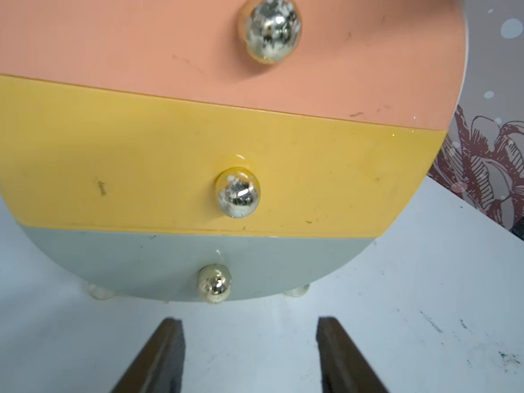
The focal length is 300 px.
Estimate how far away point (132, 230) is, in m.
0.153
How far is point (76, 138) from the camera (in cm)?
12.0
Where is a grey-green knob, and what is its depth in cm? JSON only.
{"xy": [215, 282], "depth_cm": 16.9}
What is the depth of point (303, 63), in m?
0.117
